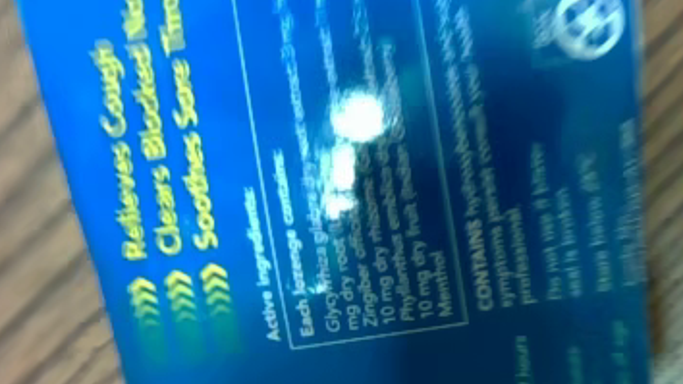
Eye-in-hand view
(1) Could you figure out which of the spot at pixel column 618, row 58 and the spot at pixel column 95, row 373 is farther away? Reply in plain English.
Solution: Of the spot at pixel column 618, row 58 and the spot at pixel column 95, row 373, the more distant from the viewpoint is the spot at pixel column 95, row 373.
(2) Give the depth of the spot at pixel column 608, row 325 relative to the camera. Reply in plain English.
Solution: Measured from the camera, the spot at pixel column 608, row 325 is 8 cm away.
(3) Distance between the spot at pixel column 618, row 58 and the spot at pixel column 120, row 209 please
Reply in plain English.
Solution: Measured in 3D, the distance from the spot at pixel column 618, row 58 to the spot at pixel column 120, row 209 is 7 cm.
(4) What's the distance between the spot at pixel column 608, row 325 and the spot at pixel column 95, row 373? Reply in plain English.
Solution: The segment joining the spot at pixel column 608, row 325 and the spot at pixel column 95, row 373 has a length of 10 cm.
